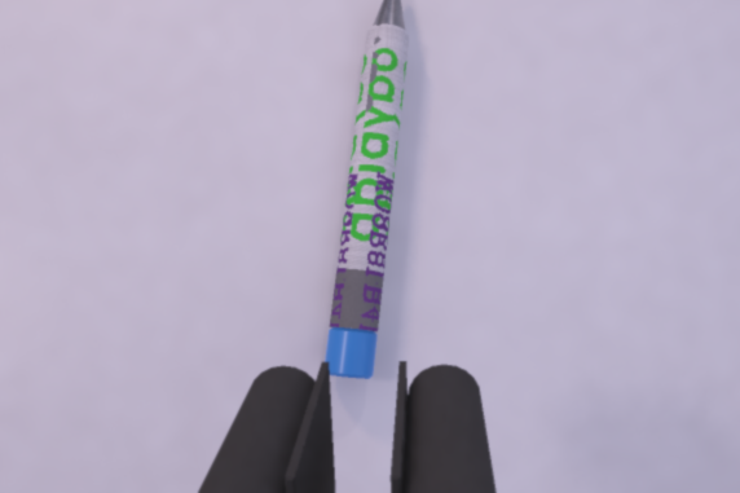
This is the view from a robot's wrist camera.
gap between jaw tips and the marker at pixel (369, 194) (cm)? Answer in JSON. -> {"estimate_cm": 11.3}
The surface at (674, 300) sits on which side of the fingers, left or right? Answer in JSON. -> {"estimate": "right"}
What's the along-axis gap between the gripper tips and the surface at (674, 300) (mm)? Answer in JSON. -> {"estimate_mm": 129}
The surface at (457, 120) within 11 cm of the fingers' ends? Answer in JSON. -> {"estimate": false}
